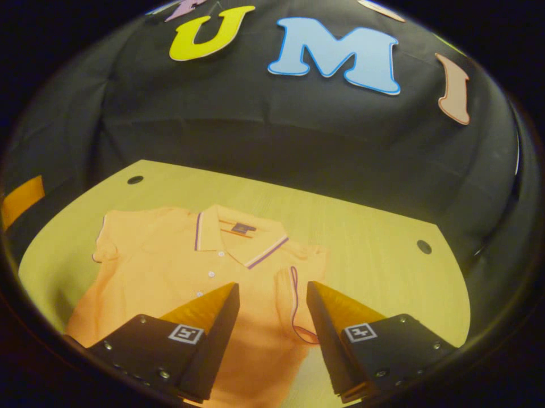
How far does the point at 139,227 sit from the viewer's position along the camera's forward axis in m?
0.293

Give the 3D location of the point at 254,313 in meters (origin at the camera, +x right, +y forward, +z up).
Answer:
(-0.024, 0.198, -0.163)

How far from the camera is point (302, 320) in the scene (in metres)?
0.171

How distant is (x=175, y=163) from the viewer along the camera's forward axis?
0.571m

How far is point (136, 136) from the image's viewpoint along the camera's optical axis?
0.539 meters

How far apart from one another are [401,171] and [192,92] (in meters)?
0.685

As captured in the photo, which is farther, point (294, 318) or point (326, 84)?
point (326, 84)

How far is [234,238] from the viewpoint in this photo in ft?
0.995

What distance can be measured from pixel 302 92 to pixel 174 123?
423 mm

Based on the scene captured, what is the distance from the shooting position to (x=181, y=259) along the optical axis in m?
0.253

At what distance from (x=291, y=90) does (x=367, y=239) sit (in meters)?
0.453

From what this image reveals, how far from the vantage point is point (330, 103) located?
384 millimetres

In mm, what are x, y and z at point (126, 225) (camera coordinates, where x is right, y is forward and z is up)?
(-309, 289, -50)

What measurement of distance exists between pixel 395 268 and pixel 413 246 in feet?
0.370

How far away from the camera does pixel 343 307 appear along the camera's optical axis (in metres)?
0.099

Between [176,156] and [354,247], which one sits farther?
[176,156]

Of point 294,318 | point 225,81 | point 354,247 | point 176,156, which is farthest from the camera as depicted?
point 176,156
